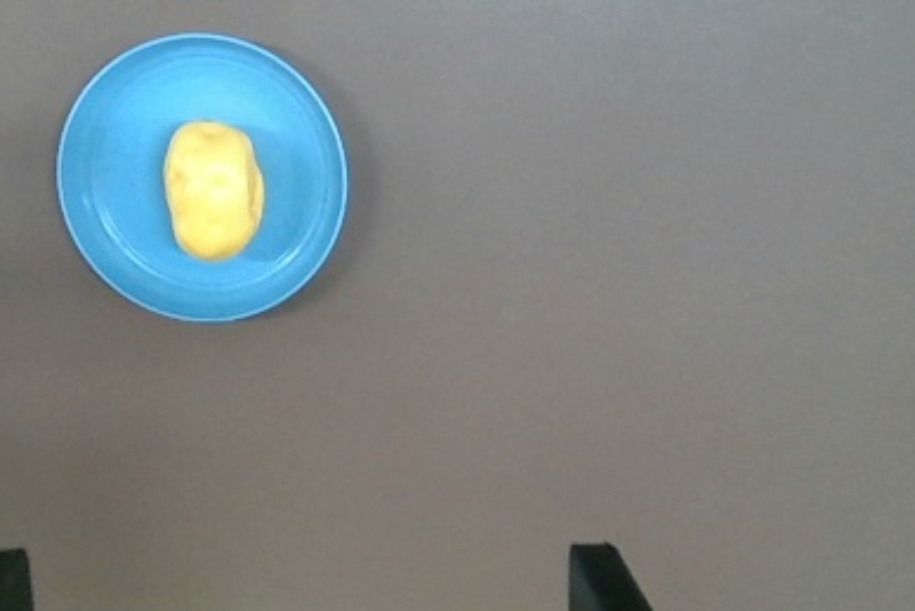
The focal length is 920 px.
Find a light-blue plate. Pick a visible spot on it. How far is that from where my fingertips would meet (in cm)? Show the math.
Where the fingertips would meet: at (301, 562), depth ≈ 16.4 cm
Light-blue plate: at (180, 79), depth ≈ 62.1 cm
Forward = object depth − fingertip depth = 62.1 − 16.4 = 45.7 cm
Right of the fingertips ≈ -11.3 cm
Down from the fingertips ≈ -16.2 cm
Total distance = √(forward² + right² + down²) = √(45.7² + (-11.3)² + (-16.2)²) = 49.8 cm
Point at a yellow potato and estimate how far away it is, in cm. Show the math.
Location: (211, 178)
Opposite edges: (213, 121), (213, 260)
Apparent size = 260 − 121 = 139 px
Physical size ≈ 9.2 cm
Distance = focal length × physical size ÷ apparent size = 920 × 9.2 ÷ 139 = 60.9 cm
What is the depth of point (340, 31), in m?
0.615
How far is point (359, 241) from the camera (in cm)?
64.6
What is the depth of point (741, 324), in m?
0.649
